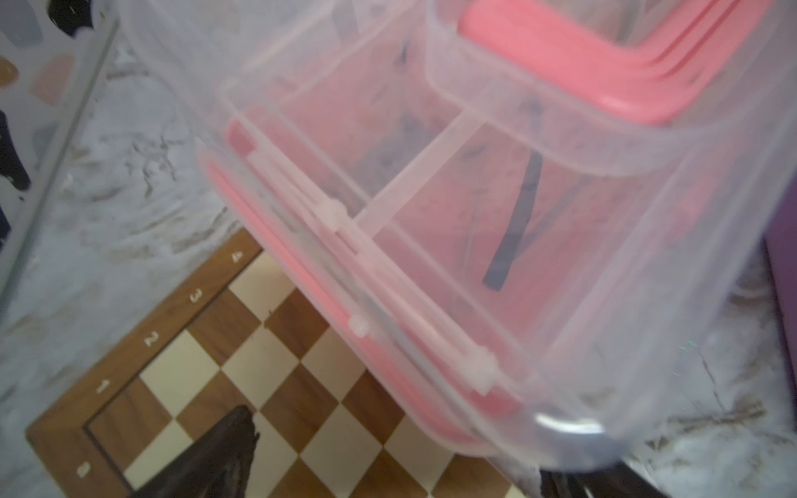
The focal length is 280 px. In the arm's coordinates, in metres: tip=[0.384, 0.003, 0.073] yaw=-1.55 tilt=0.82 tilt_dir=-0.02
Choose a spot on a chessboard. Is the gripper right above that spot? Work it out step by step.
Chessboard: pixel (236, 343)
Where the gripper would land: (390, 403)
Gap right in the image ≈ -0.074 m
Gap up in the image ≈ 0.025 m
Image right, in the arm's axes = (cos(yaw), sin(yaw)) = (cos(-1.55), sin(-1.55)) = (0.021, -1.000)
Image up, in the arm's axes = (-sin(yaw), cos(yaw)) = (1.000, 0.021)
Move = gap right · image right + gap up · image up = -0.074 · (0.021, -1.000) + 0.025 · (1.000, 0.021) = (0.023, 0.075) m
New position = tip + move = (0.384, 0.003) + (0.023, 0.075) = (0.407, 0.078) m
Length of the move = √(0.023² + 0.075²) = 0.078 m
Lined up (within 0.02 m)? 0.078 ≥ 0.02, so no
